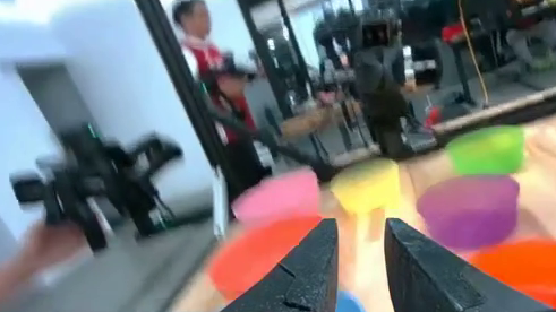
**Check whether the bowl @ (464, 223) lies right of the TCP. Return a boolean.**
true

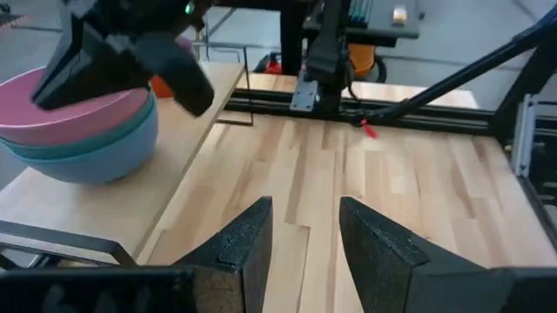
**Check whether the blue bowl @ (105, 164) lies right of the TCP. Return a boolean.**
false

